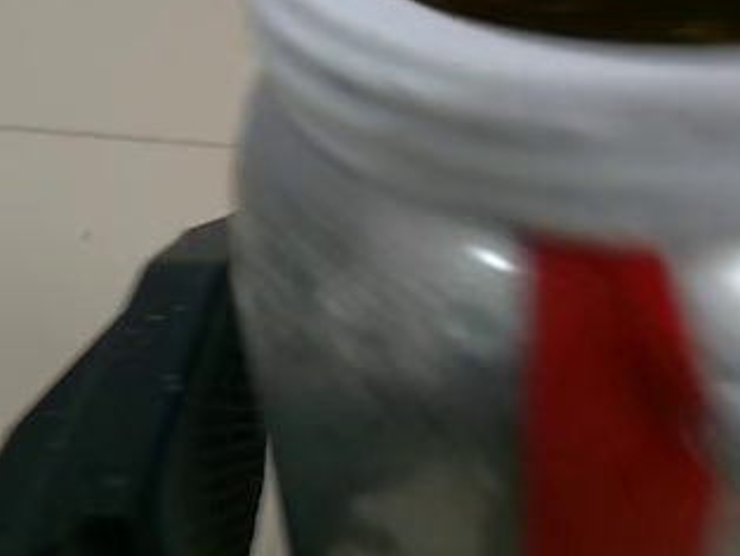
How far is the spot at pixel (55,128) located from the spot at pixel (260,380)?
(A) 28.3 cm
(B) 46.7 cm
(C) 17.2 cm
(C)

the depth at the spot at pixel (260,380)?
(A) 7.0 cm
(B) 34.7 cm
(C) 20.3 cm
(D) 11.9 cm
(A)

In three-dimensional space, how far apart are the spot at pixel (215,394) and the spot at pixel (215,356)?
0.3 cm

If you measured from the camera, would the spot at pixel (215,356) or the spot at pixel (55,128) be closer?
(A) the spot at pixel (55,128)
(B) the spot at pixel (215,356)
(B)

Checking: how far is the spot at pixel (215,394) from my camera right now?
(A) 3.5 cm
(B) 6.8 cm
(B)

